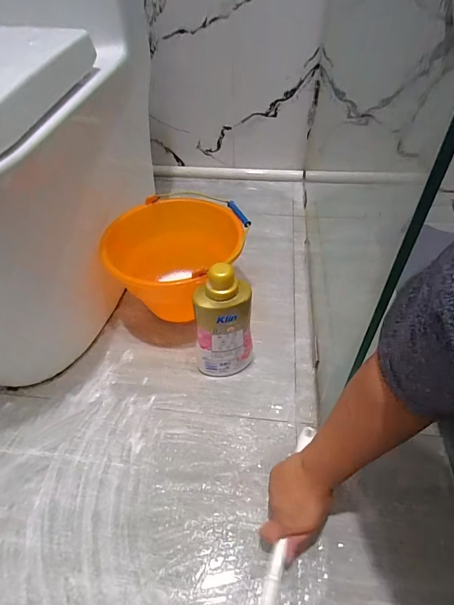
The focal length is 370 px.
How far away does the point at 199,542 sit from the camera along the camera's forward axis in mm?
495

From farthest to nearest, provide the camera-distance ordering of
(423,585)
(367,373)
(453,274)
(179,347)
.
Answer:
(179,347) → (423,585) → (367,373) → (453,274)

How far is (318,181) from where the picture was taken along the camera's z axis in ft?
3.676

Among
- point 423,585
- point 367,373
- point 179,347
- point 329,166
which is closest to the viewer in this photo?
point 367,373

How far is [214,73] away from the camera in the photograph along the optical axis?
100.0cm

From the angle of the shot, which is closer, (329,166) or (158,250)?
(158,250)

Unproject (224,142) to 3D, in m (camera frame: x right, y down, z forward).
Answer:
(-0.008, -0.481, 1.102)

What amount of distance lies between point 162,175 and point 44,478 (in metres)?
0.875

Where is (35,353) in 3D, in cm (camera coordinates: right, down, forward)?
(-34.1, 9.1, 65.4)

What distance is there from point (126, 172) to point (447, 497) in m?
1.024

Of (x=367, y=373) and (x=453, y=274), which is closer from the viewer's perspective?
(x=453, y=274)

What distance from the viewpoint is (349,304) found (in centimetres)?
78.3

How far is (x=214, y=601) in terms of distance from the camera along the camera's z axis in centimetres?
45.2

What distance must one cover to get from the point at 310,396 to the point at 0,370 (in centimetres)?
53.9

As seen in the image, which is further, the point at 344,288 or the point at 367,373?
the point at 344,288

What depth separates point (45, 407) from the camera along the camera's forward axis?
63.3cm

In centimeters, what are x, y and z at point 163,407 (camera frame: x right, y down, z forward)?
(-10.9, 18.0, 63.0)

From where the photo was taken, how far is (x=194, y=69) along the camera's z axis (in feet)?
3.231

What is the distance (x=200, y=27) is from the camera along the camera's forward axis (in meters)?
0.897

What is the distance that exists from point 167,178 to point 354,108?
0.567m

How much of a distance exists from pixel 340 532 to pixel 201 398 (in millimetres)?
282

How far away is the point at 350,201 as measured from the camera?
1.116 metres

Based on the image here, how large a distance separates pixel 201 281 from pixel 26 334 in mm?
324
